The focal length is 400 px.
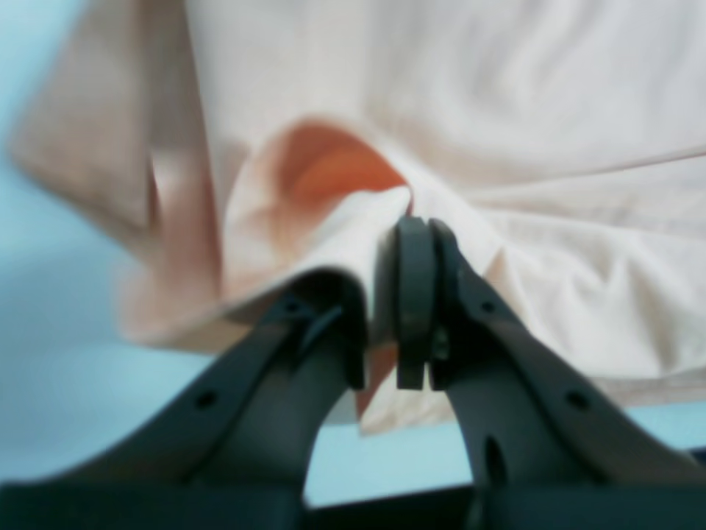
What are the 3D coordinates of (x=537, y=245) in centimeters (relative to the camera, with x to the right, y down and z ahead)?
(9.2, -1.0, 19.1)

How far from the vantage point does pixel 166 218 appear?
221 mm

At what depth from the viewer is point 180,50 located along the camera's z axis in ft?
0.694

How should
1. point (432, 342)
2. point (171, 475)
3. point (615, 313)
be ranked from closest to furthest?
point (171, 475) → point (432, 342) → point (615, 313)

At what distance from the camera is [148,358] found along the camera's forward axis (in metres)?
0.231

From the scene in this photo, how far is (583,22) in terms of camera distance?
18.7 centimetres

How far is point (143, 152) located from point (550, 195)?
0.213 m

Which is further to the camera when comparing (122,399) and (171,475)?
(122,399)

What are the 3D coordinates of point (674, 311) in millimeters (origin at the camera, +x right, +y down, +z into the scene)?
(166, 24, 189)

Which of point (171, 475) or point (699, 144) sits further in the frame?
point (699, 144)

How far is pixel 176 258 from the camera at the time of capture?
0.730 ft

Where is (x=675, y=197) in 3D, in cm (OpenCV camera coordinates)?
(17.0, -3.6, 19.4)

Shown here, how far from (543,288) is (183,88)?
0.675 ft

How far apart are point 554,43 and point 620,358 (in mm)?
161

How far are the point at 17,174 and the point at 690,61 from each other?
0.353m

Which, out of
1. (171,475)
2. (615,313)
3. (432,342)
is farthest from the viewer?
(615,313)

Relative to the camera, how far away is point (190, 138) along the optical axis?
0.706 ft

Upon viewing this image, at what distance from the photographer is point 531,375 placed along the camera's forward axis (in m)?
0.064

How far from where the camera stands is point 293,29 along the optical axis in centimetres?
20.4

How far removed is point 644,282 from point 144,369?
0.270 meters

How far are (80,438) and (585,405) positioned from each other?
276mm

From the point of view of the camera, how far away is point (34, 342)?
0.238 meters

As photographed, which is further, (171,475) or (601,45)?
(601,45)
